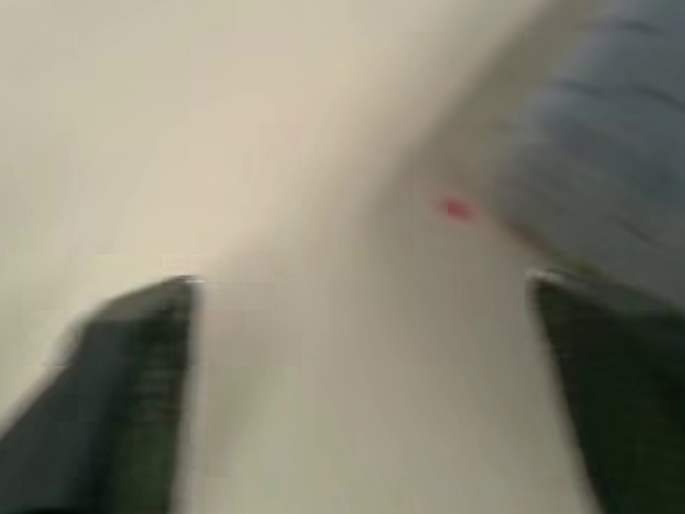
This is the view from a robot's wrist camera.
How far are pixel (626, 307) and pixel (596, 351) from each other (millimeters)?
~7 mm
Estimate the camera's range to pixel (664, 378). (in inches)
~2.8 in
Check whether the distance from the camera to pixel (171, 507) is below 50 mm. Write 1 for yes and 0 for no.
0
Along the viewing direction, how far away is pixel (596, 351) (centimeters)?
~8.5 cm
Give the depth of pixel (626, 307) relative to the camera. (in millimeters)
~83 mm
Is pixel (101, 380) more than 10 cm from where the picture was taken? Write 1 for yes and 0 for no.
0
